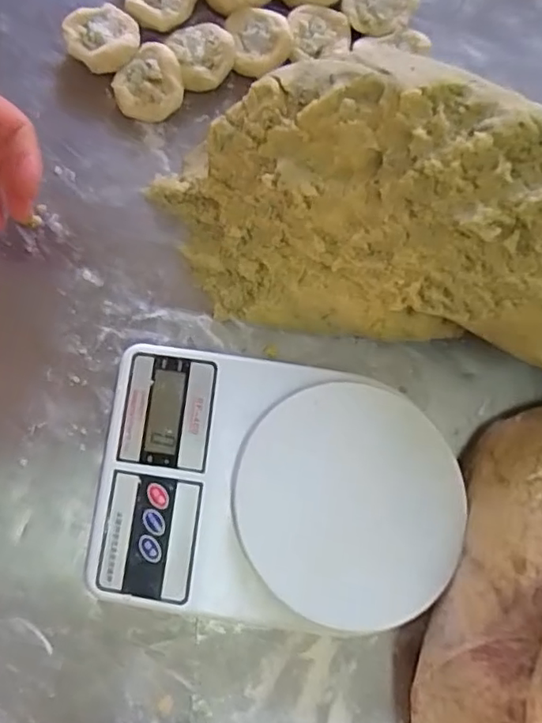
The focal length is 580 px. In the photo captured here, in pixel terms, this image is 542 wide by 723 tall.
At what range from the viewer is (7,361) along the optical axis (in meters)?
0.365

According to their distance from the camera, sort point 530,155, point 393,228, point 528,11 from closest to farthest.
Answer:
point 530,155 → point 393,228 → point 528,11

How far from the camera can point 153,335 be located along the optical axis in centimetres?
38.7

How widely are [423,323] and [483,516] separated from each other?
0.116 m

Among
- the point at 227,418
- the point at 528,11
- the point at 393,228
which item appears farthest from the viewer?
the point at 528,11

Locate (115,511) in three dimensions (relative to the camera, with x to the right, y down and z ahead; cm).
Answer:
(-9.7, 8.9, 35.5)

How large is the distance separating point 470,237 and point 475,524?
0.544 feet

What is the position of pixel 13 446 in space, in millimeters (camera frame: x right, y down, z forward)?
(-168, 54, 361)

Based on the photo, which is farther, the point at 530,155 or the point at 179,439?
the point at 179,439

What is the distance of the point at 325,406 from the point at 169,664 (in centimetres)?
18.3

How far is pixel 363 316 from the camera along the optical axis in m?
0.379

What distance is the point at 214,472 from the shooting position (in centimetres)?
36.4

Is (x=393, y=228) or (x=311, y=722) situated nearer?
(x=393, y=228)

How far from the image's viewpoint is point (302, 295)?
0.372 metres

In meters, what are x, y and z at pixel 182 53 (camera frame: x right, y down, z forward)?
(-0.064, -0.221, 0.382)

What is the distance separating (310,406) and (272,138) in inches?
6.59

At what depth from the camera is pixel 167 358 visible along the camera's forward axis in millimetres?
368

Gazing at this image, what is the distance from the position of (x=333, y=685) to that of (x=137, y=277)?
28.3 cm

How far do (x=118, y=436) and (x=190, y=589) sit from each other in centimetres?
9.8

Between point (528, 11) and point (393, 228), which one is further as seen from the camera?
point (528, 11)

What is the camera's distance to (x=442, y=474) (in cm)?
37.9

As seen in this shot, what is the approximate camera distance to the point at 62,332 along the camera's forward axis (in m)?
0.374

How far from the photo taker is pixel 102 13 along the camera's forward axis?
14.68 inches
